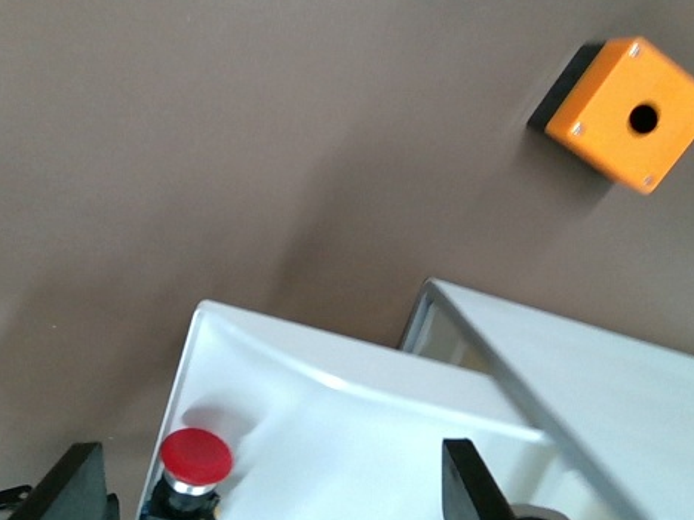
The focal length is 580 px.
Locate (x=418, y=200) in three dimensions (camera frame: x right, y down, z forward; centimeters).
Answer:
(5.5, -4.6, 44.4)

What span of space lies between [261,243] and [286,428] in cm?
16.9

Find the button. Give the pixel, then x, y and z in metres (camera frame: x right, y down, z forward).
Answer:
[184, 495], at (-0.083, 0.120, 0.289)

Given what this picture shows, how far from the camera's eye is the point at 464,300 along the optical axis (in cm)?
42.9

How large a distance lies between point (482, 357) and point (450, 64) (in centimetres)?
21.1

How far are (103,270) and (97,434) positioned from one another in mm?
148

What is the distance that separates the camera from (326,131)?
41.9cm

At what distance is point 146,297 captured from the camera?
0.442 metres

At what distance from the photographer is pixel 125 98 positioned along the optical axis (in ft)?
1.287

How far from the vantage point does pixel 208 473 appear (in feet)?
0.947

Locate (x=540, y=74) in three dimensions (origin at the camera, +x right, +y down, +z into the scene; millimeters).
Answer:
(142, -137, 426)

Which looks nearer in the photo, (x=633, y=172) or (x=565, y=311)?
(x=633, y=172)

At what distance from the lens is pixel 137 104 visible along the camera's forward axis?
1.294ft

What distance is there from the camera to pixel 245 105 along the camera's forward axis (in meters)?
0.405

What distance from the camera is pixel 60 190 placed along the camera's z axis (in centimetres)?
40.6

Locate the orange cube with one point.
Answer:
[633,113]

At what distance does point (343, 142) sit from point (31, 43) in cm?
22.6

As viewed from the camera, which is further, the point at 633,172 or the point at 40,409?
the point at 40,409

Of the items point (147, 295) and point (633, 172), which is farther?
point (147, 295)
